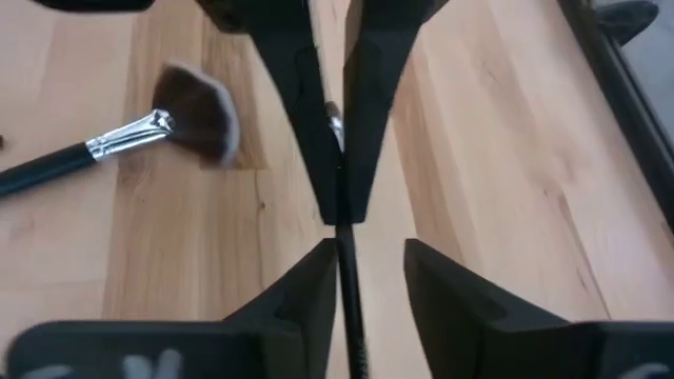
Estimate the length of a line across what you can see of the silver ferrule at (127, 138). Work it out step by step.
True span ≈ 4.7 cm
Opposite edges: (92, 155), (171, 118)
Span in the image = √((171 - 92)² + (155 - 118)²) = 87 px
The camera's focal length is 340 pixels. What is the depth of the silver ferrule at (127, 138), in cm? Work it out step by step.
Distance = focal length · true span / span in the image = 340 · 4.7 / 87 = 18.4 cm
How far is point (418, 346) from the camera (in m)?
0.19
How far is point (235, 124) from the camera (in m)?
0.22
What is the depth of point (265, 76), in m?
0.24
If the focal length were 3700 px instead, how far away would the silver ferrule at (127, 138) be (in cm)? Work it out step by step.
Distance = focal length · true span / span in the image = 3700 · 4.7 / 87 = 199.9 cm
